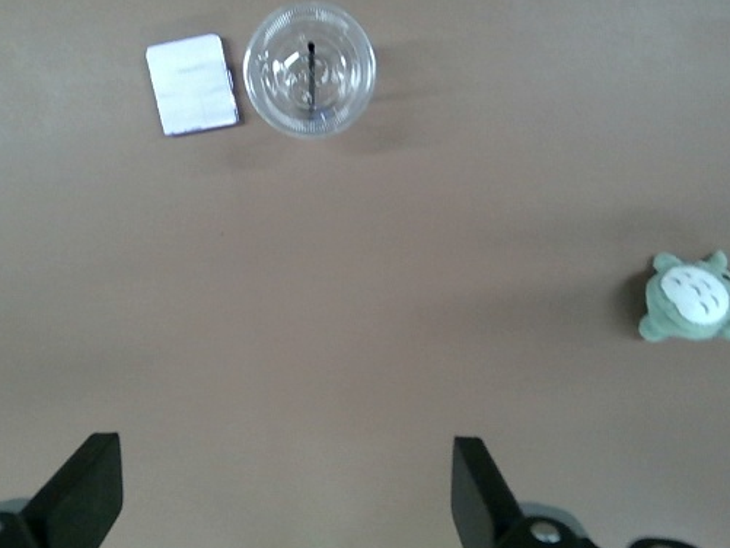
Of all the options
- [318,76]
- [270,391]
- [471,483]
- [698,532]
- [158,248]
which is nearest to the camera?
[471,483]

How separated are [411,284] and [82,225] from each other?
353 mm

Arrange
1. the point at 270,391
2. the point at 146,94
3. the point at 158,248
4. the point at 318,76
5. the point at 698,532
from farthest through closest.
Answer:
the point at 698,532 > the point at 270,391 > the point at 158,248 > the point at 146,94 > the point at 318,76

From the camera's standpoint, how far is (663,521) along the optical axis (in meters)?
0.707

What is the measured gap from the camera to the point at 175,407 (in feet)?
2.071

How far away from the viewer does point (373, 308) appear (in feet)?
2.016

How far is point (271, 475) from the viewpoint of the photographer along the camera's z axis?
0.661 meters

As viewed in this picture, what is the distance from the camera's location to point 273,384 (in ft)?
2.070

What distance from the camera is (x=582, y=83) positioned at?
56.6 centimetres

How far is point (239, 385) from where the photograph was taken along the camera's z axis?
629mm

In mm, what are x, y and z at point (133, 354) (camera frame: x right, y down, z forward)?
(-256, 89, 612)

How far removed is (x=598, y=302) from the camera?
629 mm

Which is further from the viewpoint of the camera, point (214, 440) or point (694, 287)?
point (214, 440)

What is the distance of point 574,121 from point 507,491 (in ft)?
1.726

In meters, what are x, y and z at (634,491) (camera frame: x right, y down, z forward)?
(0.316, 0.256, 0.694)

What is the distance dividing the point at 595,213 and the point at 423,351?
9.19 inches

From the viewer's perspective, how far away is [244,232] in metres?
0.584

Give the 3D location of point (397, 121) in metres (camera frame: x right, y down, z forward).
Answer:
(0.032, -0.154, 0.564)

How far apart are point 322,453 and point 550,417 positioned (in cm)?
26.3

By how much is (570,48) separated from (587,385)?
364mm

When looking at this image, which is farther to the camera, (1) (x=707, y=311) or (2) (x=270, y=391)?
(2) (x=270, y=391)

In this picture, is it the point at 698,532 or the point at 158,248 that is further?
the point at 698,532

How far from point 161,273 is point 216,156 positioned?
0.139 m
